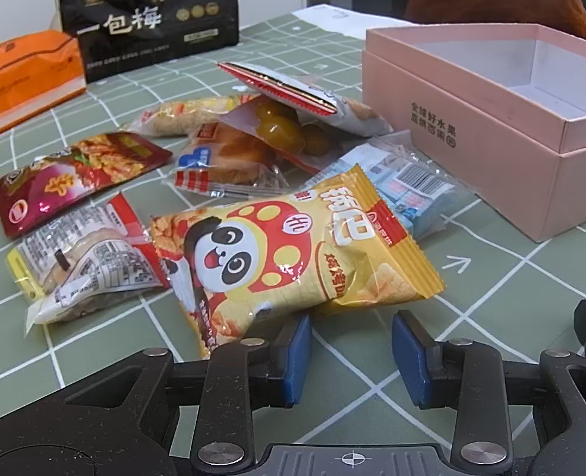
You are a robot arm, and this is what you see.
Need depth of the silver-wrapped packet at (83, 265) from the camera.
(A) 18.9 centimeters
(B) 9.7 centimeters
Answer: (A)
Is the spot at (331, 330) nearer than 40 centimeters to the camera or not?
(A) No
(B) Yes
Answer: (B)
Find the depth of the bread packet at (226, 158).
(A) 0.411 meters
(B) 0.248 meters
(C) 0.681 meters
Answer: (B)
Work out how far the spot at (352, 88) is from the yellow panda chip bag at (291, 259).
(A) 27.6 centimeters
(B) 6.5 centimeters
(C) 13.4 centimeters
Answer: (A)
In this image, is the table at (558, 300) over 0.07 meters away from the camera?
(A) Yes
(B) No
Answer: (A)
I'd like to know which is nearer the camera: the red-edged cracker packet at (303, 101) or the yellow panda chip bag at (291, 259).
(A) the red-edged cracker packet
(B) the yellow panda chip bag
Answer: (B)
